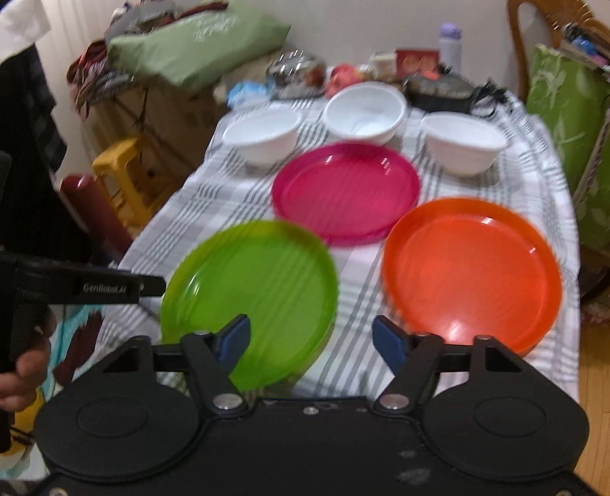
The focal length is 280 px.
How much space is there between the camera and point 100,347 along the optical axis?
28.6 centimetres

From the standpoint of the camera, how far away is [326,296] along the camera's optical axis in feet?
0.89

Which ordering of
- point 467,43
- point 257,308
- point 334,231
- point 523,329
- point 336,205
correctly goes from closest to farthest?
point 523,329, point 257,308, point 334,231, point 336,205, point 467,43

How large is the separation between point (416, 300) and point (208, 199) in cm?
33.8

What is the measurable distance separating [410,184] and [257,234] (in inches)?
8.24

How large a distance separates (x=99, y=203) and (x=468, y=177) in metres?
0.58

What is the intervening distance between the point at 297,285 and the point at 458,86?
1.672 feet

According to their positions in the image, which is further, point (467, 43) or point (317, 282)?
point (467, 43)

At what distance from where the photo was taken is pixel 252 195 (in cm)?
40.2

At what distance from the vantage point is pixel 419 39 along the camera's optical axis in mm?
699

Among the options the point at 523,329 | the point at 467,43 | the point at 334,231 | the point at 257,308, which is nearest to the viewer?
the point at 523,329

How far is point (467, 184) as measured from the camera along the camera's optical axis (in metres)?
0.34

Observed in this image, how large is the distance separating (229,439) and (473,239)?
313mm

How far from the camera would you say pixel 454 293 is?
0.814 ft

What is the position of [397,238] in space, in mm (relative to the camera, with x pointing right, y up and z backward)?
(89, 13, -293)

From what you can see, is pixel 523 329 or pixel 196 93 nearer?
pixel 523 329

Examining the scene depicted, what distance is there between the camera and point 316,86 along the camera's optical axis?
62.0 centimetres

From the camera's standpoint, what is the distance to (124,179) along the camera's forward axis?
110.8 cm

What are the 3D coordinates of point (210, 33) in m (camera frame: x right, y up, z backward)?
(-0.306, 0.644, -0.621)

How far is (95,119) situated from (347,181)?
6.798 ft

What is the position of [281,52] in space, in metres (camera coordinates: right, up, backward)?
(-0.116, 0.723, -0.849)

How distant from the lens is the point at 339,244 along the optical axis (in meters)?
0.32
